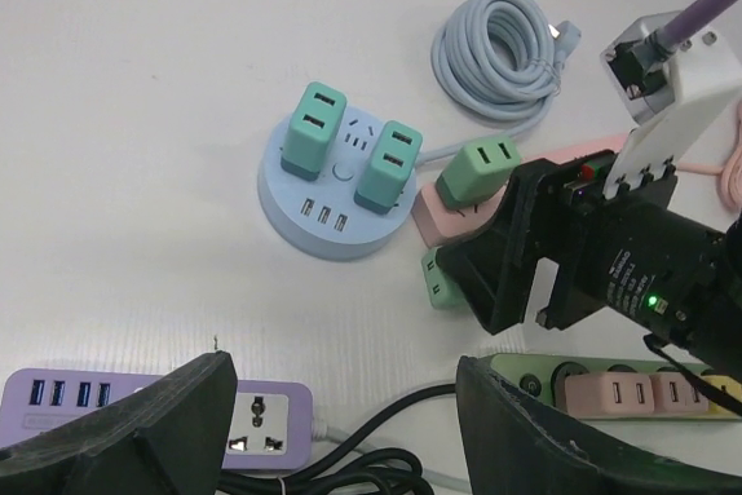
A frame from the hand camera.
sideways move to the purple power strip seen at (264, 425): left by 5.0 cm
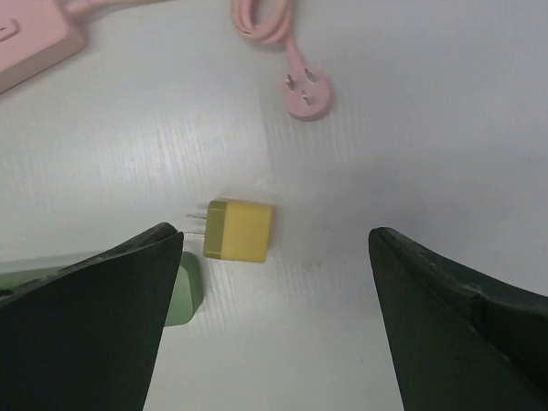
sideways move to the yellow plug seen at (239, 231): left by 2.6 cm
